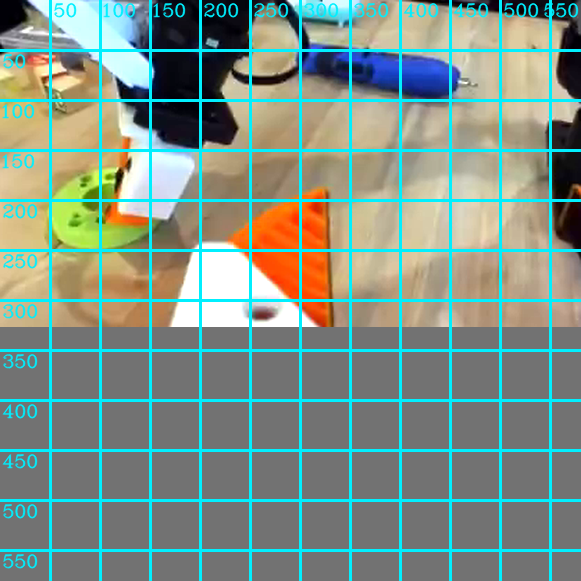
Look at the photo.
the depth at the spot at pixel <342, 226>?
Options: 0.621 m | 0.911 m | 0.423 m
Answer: 0.423 m
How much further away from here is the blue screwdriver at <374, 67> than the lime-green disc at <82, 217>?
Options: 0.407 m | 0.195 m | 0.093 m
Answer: 0.195 m
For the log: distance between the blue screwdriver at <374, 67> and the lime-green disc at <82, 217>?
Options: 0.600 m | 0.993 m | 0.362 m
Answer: 0.362 m
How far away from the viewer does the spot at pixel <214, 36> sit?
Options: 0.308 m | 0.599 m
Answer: 0.308 m
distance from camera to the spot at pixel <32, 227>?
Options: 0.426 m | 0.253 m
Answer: 0.426 m
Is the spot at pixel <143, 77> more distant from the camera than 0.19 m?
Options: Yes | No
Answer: Yes
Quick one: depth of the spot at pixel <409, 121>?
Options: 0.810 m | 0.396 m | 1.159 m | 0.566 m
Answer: 0.566 m
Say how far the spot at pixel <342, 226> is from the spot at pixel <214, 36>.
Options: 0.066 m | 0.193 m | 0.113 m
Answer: 0.193 m
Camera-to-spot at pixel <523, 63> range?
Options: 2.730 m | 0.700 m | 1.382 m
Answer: 0.700 m
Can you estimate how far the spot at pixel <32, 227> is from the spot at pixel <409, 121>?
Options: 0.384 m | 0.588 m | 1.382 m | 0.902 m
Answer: 0.384 m
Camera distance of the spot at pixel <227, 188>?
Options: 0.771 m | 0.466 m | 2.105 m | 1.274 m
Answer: 0.466 m
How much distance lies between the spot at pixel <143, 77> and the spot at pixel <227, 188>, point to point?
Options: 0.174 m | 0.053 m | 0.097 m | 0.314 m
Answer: 0.174 m
